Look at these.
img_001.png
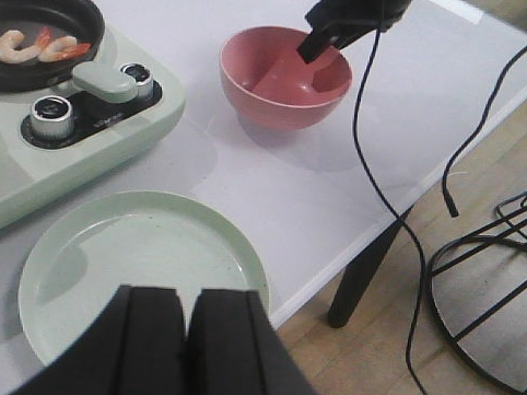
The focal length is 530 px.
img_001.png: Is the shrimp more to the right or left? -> left
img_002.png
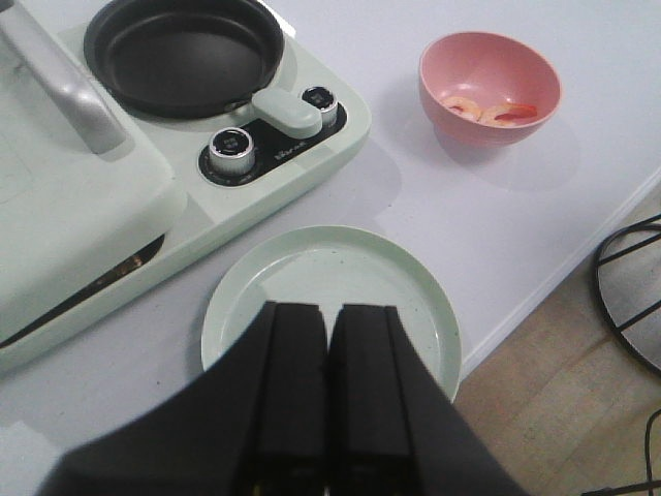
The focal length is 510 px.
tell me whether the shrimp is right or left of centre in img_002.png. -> right
